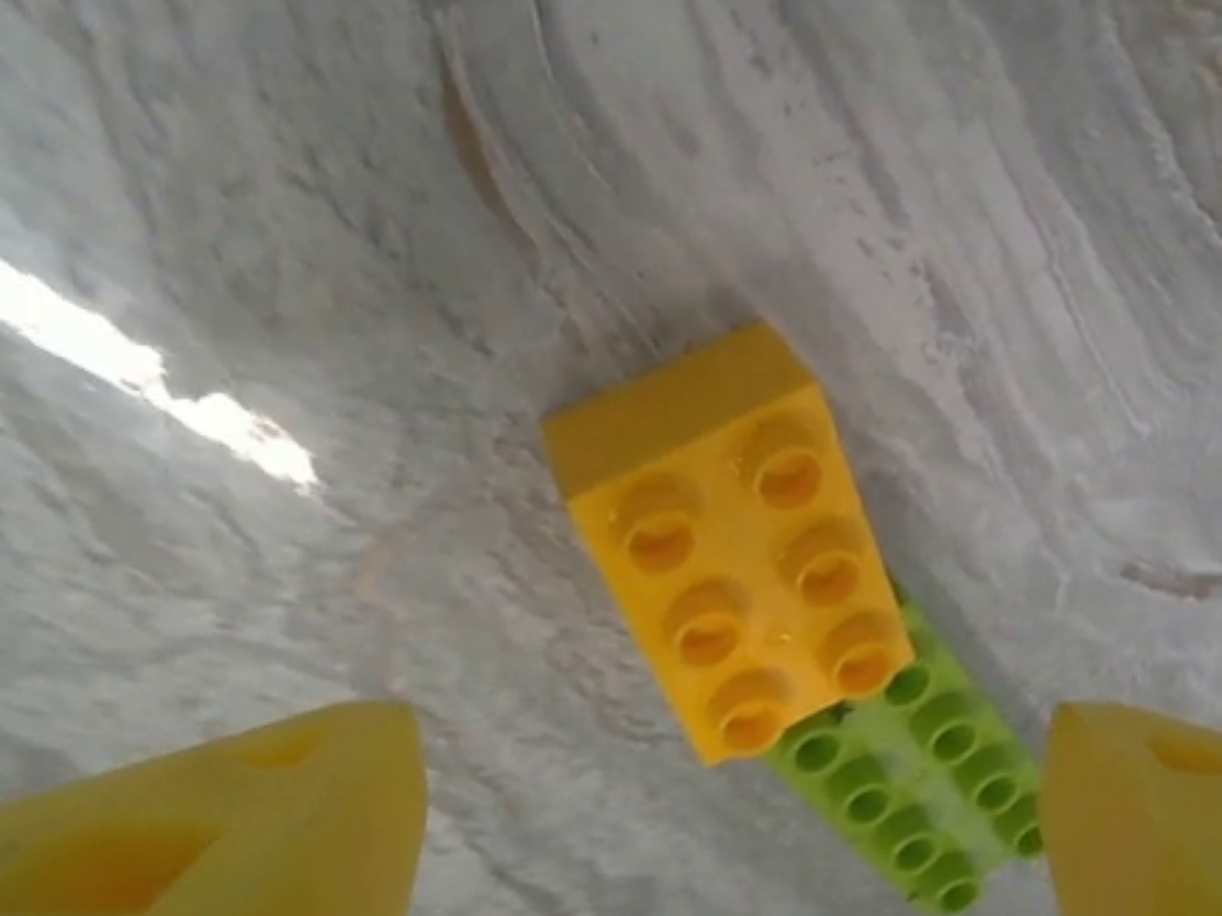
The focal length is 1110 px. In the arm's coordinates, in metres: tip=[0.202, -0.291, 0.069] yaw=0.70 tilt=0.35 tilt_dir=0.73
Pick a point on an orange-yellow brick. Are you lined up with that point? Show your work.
Orange-yellow brick: at (734, 571)
Spot straight below the gripper: (620, 532)
Offset right in the image ≈ 0.014 m
Offset up in the image ≈ -0.009 m
Image right, in the arm's axes = (cos(yaw), sin(yaw)) = (cos(0.70), sin(0.70)) = (0.765, 0.644)
Image up, in the arm's axes = (-sin(yaw), cos(yaw)) = (-0.644, 0.765)
Move = offset right * image right + offset up * image up = 0.014 * (0.765, 0.644) + (-0.009) * (-0.644, 0.765) = (0.017, 0.002) m
Goal = tip + move = (0.202, -0.291) + (0.017, 0.002) = (0.219, -0.289) m
Distance to move = sqrt(0.017^2 + 0.002^2) = 0.017 m
Lined up (within 0.02 m)? 0.017 < 0.02, so yes
